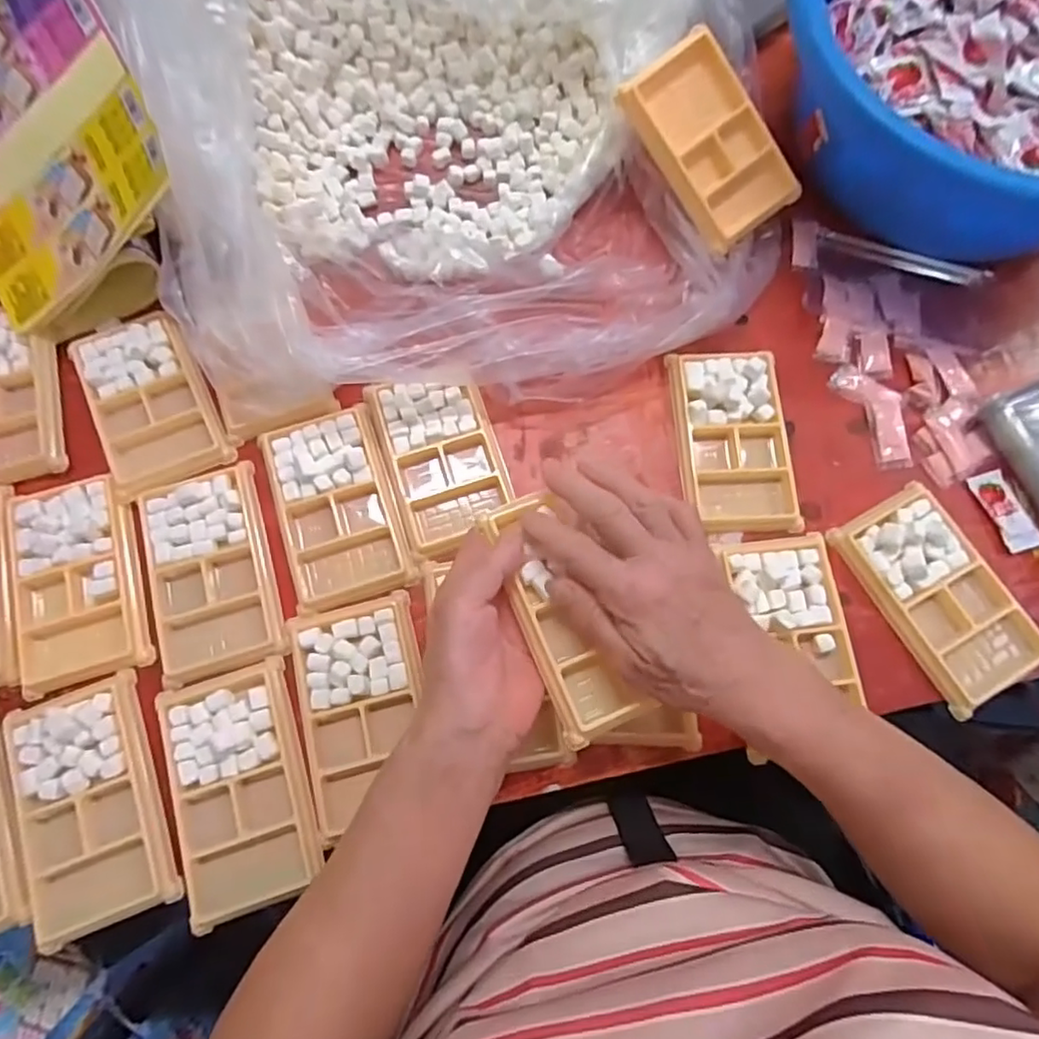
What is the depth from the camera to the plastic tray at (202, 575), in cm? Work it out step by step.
Edge pixels: (190, 478), (229, 671)
Real span across the view ≈ 13.1 cm
Span in the image = √((229 - 190)² + (671 - 478)²) = 197 px
Focal length ≈ 620 px
Depth = focal length × real span / span in the image = 620 × 13.1 / 197 = 41.2 cm
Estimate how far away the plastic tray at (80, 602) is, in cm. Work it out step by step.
Edge pixels: (56, 487), (88, 681)
Real span across the view ≈ 13.0 cm
Span in the image = √((88 - 56)² + (681 - 487)²) = 197 px
Depth = focal length × real span / span in the image = 620 × 13.0 / 197 = 40.9 cm
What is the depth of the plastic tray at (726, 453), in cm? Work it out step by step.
Edge pixels: (716, 354), (748, 533)
Real span across the view ≈ 12.8 cm
Span in the image = √((748 - 716)² + (533 - 354)²) = 182 px
Depth = focal length × real span / span in the image = 620 × 12.8 / 182 = 43.6 cm
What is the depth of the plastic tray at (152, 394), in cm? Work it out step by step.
Edge pixels: (125, 323), (179, 480)
Real span across the view ≈ 11.9 cm
Span in the image = √((179 - 125)² + (480 - 323)²) = 166 px
Depth = focal length × real span / span in the image = 620 × 11.9 / 166 = 44.4 cm
